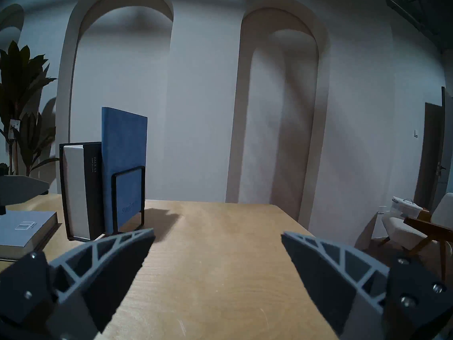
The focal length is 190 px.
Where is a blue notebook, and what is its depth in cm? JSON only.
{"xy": [122, 128], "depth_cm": 32.2}
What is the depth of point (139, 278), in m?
0.276
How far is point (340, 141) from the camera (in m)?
1.578
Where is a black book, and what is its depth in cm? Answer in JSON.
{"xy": [80, 158], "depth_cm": 25.6}
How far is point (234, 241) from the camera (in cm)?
41.4
